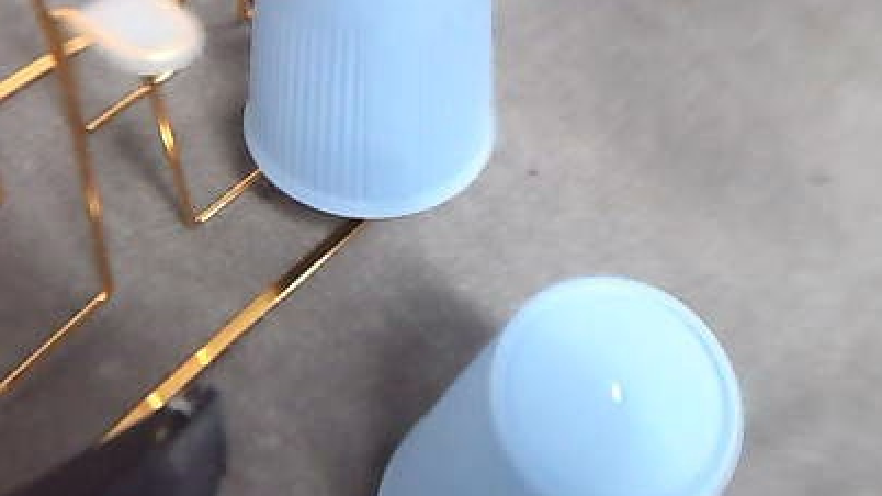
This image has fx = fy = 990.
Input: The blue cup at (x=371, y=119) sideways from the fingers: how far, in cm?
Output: left 6.1cm
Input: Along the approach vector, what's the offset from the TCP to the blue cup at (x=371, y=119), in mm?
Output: 175mm
